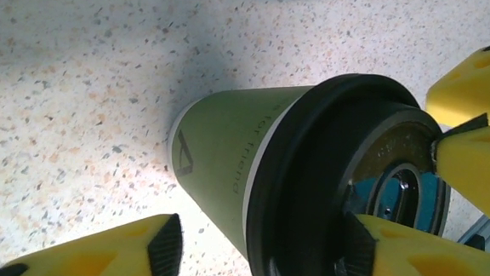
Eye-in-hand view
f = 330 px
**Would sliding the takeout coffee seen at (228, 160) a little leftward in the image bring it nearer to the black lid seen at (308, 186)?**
No.

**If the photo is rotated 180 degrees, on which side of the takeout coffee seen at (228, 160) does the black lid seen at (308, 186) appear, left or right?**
Left.

